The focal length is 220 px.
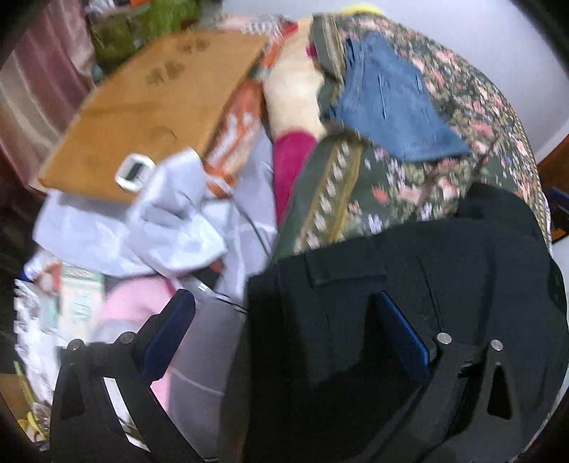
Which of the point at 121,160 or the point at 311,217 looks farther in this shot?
the point at 121,160

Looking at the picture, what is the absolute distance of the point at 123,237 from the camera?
0.263 m

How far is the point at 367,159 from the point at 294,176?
0.101 m

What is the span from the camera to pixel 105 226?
0.263m

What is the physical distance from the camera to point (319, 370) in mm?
92

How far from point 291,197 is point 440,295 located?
0.141 meters

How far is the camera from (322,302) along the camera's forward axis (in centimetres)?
11.7

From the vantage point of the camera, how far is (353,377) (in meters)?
0.084

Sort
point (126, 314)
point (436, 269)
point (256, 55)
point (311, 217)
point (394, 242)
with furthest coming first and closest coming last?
point (256, 55), point (126, 314), point (311, 217), point (394, 242), point (436, 269)

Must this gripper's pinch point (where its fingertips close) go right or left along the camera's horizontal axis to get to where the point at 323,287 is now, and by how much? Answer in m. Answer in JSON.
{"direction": "right", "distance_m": 0.022}

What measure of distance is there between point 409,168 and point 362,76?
17.5 cm

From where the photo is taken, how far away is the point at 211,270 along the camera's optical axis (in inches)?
9.17

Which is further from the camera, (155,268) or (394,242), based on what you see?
(155,268)

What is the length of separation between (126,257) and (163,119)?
206mm

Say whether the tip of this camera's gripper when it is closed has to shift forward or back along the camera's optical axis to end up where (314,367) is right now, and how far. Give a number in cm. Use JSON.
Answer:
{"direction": "back", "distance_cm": 3.7}

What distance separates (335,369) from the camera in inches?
3.54

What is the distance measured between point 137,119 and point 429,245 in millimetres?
390

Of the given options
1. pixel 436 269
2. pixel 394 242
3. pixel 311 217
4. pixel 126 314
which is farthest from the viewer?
pixel 126 314

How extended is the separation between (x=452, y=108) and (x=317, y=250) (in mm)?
463

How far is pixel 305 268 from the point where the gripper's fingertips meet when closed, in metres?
0.018

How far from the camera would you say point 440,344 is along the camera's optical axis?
5.8 cm

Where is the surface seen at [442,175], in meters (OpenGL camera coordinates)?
(0.200, 0.068, -0.220)

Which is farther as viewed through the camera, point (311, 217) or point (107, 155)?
point (107, 155)

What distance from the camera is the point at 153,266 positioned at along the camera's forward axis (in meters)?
0.202

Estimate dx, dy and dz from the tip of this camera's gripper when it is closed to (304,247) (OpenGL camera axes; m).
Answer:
(0.016, 0.019, -0.054)

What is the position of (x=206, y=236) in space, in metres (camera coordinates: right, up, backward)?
(-0.088, -0.008, -0.233)

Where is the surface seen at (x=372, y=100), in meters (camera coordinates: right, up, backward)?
(0.137, 0.203, -0.282)
